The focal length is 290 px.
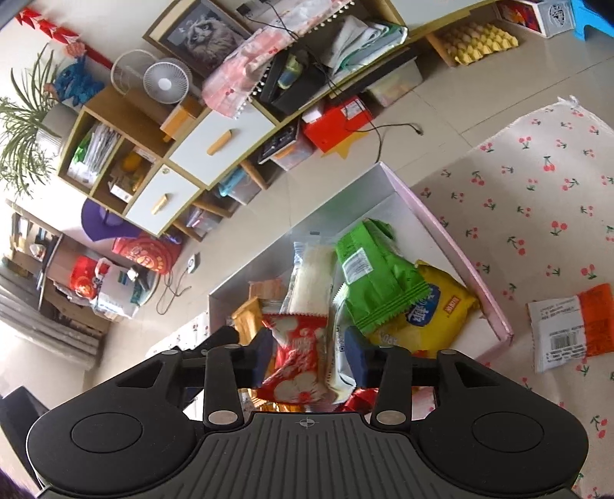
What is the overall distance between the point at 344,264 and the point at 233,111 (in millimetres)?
803

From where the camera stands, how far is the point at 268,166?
1111mm

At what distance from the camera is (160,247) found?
1356mm

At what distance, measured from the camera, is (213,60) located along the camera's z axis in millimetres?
843

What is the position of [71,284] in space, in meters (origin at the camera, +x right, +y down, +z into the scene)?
(-1.488, 0.122, 1.341)

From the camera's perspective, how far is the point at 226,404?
0.204ft

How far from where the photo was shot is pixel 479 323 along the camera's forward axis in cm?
18.0

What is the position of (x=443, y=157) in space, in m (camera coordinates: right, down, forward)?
(0.353, -0.280, 0.651)

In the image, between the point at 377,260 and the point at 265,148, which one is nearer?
the point at 377,260

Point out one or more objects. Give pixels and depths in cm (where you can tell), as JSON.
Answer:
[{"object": "green packet", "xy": [376, 276], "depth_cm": 18.6}, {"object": "orange-and-white packet", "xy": [571, 330]}, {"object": "red snack packet", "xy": [299, 353], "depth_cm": 21.0}, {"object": "white roll", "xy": [311, 276], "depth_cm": 25.7}, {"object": "yellow packet", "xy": [441, 307], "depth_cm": 18.8}, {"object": "cherry-print rug", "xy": [537, 192], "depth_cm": 18.3}]

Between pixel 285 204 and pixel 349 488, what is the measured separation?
0.999 meters

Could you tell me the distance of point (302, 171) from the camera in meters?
1.016

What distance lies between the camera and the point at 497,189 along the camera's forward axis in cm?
21.2

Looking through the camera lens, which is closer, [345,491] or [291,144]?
[345,491]

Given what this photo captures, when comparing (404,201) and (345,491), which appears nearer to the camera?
(345,491)

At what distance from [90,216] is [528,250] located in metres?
1.526

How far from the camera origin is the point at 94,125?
29.32 inches

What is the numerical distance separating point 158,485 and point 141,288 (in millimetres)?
1865
